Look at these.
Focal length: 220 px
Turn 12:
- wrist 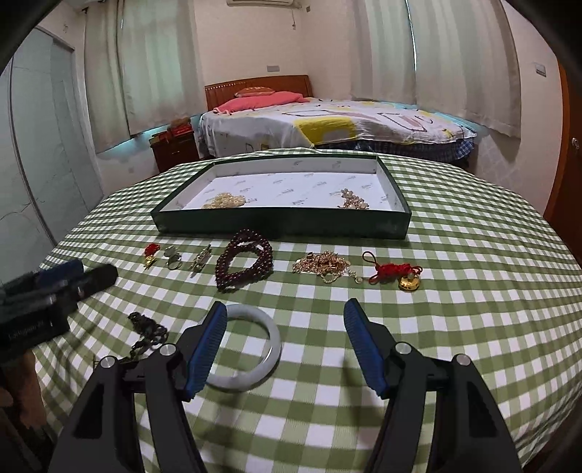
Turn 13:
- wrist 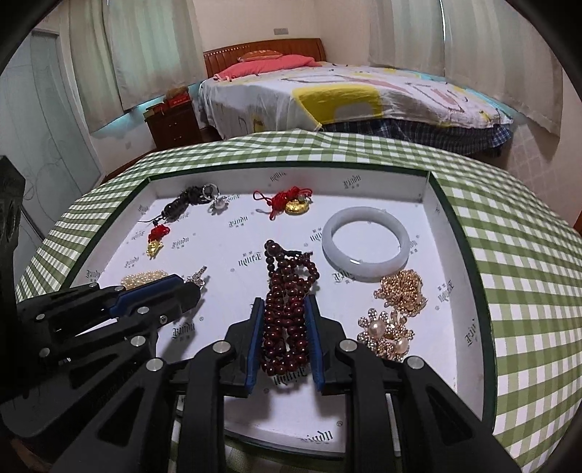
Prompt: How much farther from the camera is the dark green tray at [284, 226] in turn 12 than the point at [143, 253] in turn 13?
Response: 2.1in

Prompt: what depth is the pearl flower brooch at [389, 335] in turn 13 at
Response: roughly 4.3in

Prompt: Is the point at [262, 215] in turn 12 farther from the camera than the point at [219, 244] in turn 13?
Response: yes

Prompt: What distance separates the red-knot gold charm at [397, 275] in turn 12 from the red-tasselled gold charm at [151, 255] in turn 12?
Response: roughly 11.0in

